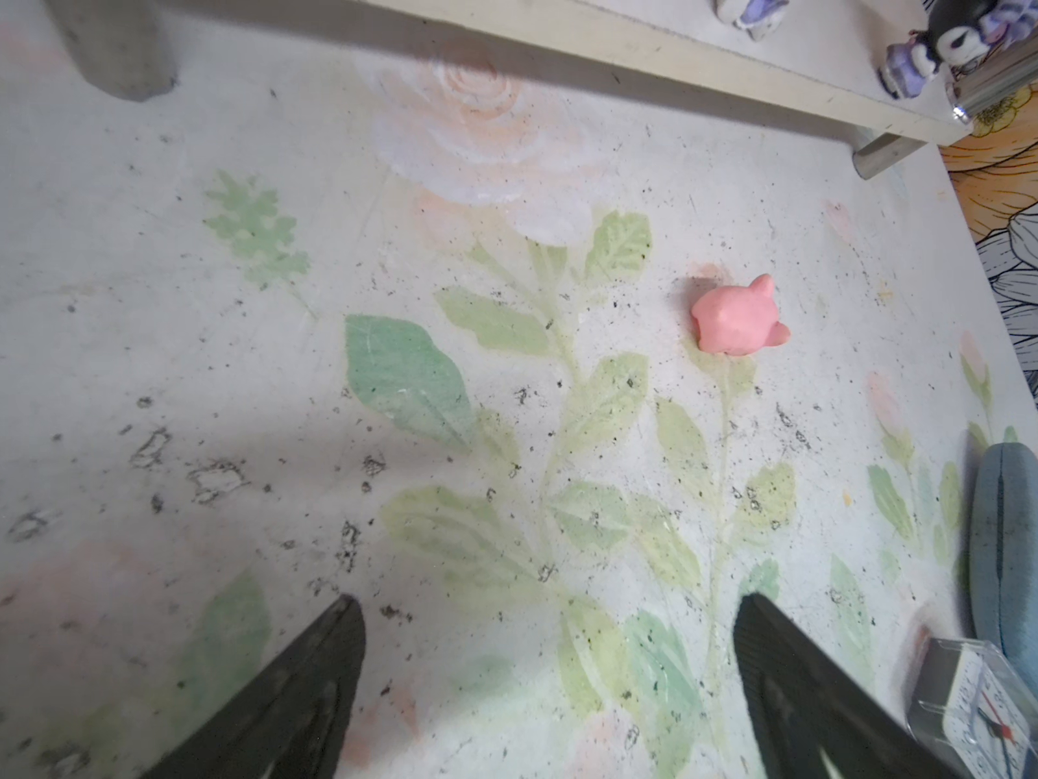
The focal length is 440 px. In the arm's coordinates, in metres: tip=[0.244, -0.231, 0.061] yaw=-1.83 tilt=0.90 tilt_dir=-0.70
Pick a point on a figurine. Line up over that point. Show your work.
Figurine: pixel (968, 25)
Where the gripper would land: (471, 599)
Offset right in the image: about 0.194 m
Offset up in the image: about 0.231 m
Image right, in the arm's axes = (cos(yaw), sin(yaw)) = (cos(-1.83), sin(-1.83)) = (-0.256, -0.967)
Image up, in the arm's axes = (-sin(yaw), cos(yaw)) = (0.967, -0.256)
Move = offset right * image right + offset up * image up = 0.194 * (-0.256, -0.967) + 0.231 * (0.967, -0.256) = (0.174, -0.247) m
New position = tip + move = (0.244, -0.231) + (0.174, -0.247) = (0.418, -0.478) m
Length of the move = sqrt(0.174^2 + (-0.247)^2) = 0.302 m
Lined up already (within 0.02 m)? 0.302 >= 0.02, so no
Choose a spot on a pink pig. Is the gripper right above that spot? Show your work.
Pink pig: pixel (735, 312)
Where the gripper would land: (471, 599)
Offset right in the image: about 0.108 m
Offset up in the image: about 0.106 m
Image right, in the arm's axes = (cos(yaw), sin(yaw)) = (cos(-1.83), sin(-1.83)) = (-0.256, -0.967)
Image up, in the arm's axes = (-sin(yaw), cos(yaw)) = (0.967, -0.256)
Move = offset right * image right + offset up * image up = 0.108 * (-0.256, -0.967) + 0.106 * (0.967, -0.256) = (0.075, -0.132) m
New position = tip + move = (0.244, -0.231) + (0.075, -0.132) = (0.319, -0.363) m
Length of the move = sqrt(0.075^2 + (-0.132)^2) = 0.152 m
Lined up (within 0.02 m)? 0.152 >= 0.02, so no
